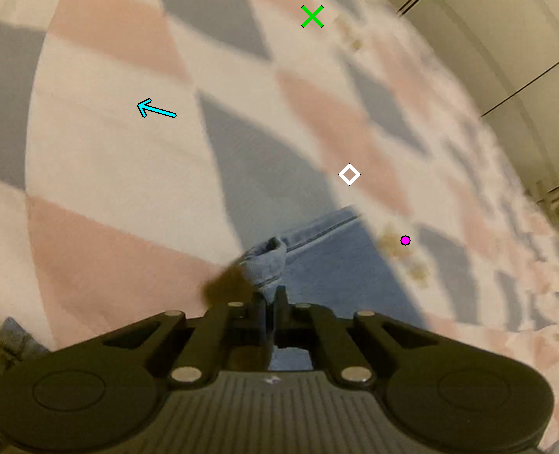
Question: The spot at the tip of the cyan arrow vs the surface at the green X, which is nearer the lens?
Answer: The spot at the tip of the cyan arrow

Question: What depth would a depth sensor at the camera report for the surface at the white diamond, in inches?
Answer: 10.5 in

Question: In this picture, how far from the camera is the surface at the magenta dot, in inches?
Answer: 11.1 in

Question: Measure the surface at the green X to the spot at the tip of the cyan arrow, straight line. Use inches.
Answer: 12.6 in

